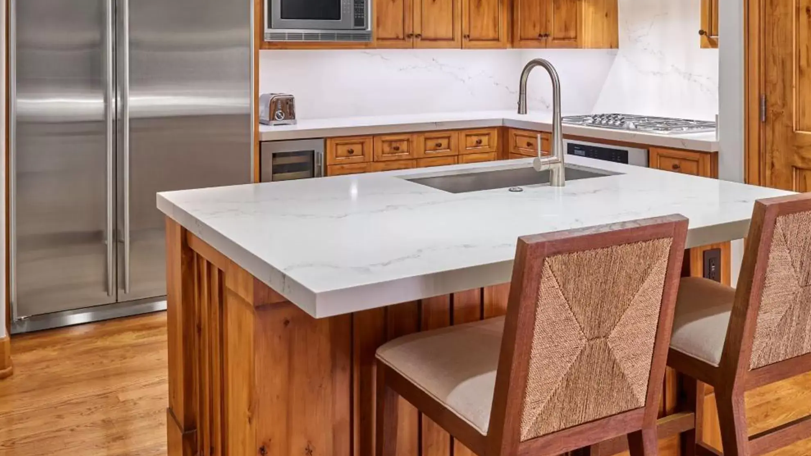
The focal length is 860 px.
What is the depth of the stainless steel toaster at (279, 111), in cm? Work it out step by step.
Edge pixels: (259, 109), (295, 109)
Real size ≈ 20.2 cm
Size in the image = 295 − 259 = 36 px
Depth = focal length × real size ÷ size in the image = 860 × 20.2 ÷ 36 = 482.6 cm
